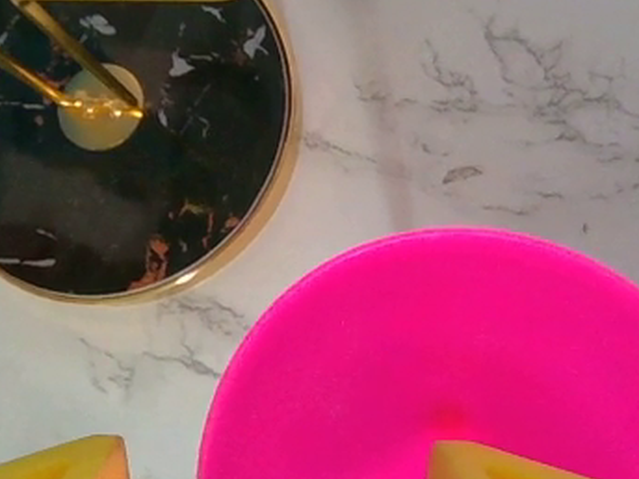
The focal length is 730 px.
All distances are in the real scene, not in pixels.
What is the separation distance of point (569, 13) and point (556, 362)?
0.685 ft

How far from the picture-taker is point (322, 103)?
29.2 cm

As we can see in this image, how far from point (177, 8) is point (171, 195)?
76 mm

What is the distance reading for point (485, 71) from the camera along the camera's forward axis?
287 millimetres

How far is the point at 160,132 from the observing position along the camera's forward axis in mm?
277

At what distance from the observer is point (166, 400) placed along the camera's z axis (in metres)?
0.284

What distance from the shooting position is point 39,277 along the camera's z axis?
275 mm

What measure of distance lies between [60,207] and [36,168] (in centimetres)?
1.9

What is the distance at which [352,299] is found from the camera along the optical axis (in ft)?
0.387

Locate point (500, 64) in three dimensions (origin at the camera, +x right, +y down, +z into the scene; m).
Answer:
(0.071, -0.069, 0.287)

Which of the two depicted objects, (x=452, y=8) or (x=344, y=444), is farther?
(x=452, y=8)

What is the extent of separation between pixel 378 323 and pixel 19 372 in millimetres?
221

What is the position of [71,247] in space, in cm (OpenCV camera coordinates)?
(-9.5, 0.3, 27.5)

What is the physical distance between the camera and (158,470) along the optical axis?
0.281 metres

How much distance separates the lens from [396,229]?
0.928 feet

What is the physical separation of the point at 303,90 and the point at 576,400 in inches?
7.91

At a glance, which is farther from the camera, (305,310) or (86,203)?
(86,203)

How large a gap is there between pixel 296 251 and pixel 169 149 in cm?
6.3

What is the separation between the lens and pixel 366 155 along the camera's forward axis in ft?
0.945

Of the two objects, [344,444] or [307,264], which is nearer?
[344,444]

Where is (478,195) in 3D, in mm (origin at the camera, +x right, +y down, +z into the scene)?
(60, -17, 281)
